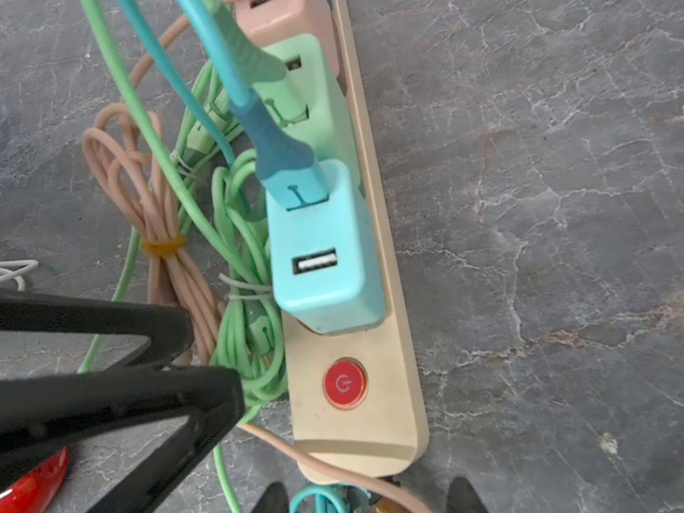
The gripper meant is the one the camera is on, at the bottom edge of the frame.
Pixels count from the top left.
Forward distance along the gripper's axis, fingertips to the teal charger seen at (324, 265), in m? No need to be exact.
0.03
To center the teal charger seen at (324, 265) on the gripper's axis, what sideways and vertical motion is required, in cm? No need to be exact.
left by 1 and up by 4
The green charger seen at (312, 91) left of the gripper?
yes
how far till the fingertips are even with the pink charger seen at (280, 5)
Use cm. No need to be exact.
10
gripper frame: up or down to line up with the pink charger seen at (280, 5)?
up
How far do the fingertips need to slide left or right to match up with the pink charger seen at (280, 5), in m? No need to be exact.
left by 0.03
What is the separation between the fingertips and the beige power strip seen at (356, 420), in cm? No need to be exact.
3
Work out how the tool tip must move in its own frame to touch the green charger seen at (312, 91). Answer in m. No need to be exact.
left by 0.02, up by 0.08 and forward by 0.08
